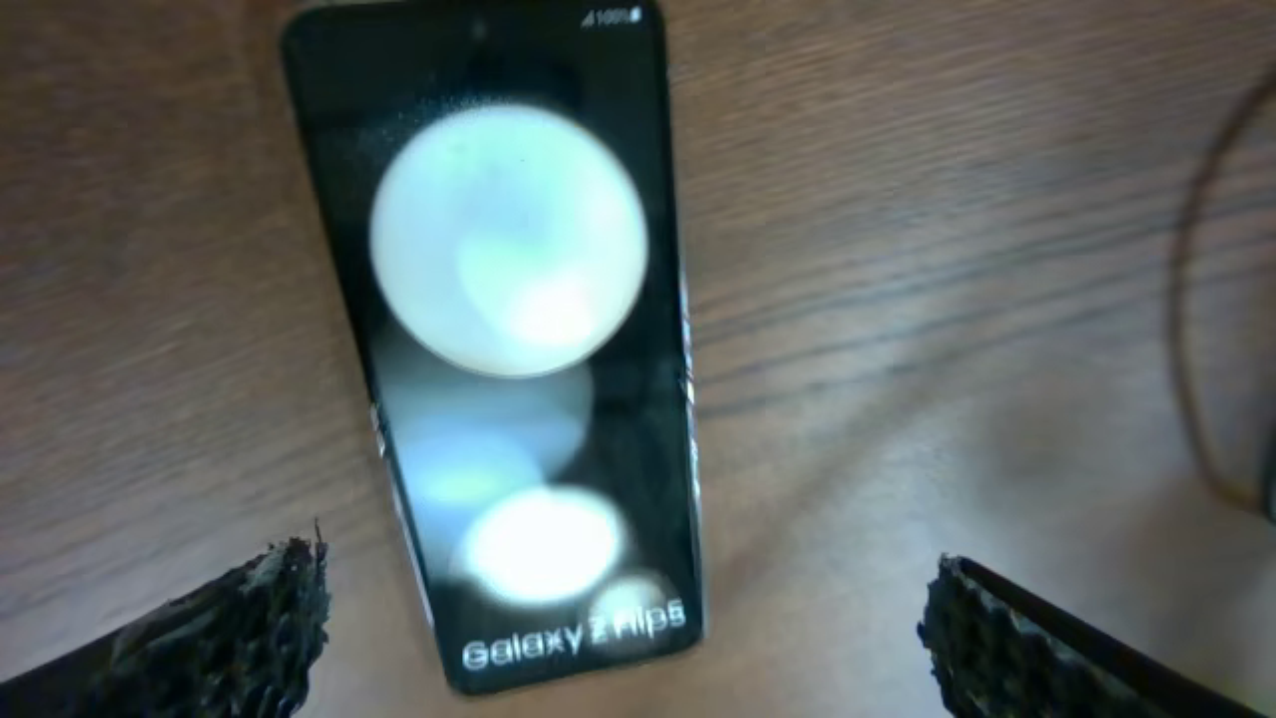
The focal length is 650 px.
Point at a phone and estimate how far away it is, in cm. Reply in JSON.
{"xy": [481, 108], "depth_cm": 13.1}
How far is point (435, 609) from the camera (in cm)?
16.9
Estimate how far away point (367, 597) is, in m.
0.169
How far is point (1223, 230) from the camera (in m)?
0.182
